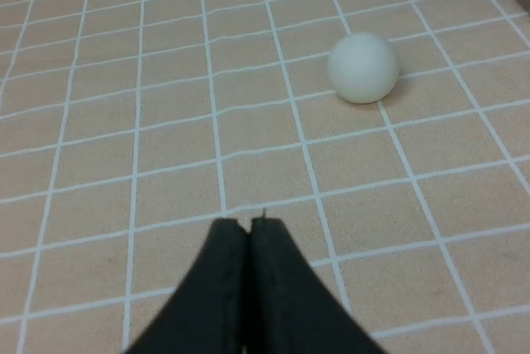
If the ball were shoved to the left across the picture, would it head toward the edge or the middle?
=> the middle
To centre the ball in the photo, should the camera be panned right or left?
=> right
